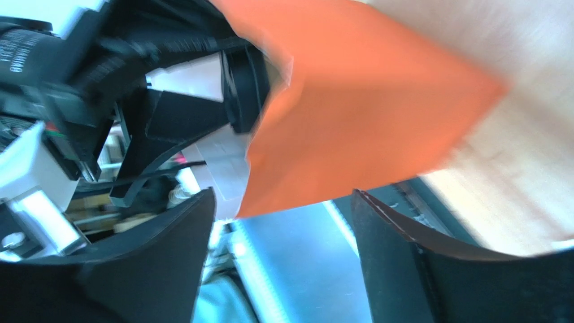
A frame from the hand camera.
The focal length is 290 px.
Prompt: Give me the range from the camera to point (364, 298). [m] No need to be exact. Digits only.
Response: 0.47

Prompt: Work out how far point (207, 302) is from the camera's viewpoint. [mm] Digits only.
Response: 1005

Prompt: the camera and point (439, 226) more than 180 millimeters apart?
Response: yes

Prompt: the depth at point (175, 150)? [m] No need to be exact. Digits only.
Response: 0.23

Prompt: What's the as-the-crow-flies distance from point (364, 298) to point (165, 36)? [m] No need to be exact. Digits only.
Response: 0.47

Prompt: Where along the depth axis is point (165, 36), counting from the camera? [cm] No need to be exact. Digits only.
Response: 15

